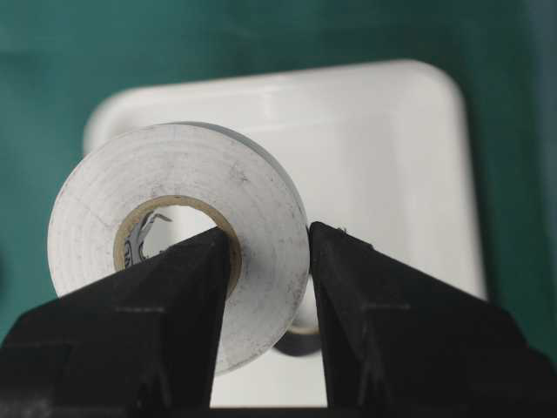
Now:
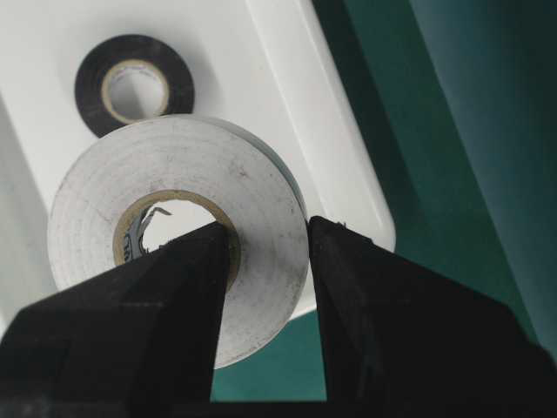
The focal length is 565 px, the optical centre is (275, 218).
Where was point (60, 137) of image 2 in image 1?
hidden
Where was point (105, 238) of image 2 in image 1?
moved
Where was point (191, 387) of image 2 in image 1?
on the gripper
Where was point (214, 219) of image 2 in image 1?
moved
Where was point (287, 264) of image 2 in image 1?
moved
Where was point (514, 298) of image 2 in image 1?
out of view
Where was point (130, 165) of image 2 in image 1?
moved
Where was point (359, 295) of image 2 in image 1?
on the gripper
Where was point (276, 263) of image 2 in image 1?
moved
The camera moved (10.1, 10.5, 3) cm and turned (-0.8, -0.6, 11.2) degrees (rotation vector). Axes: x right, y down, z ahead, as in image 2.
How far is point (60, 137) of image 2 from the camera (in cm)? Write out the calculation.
Match in image 1: hidden, so can't triangulate
Estimated depth ≈ 33.3 cm
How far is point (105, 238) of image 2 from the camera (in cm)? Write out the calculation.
Match in image 1: it moved, so can't triangulate
Estimated depth ≈ 14.9 cm
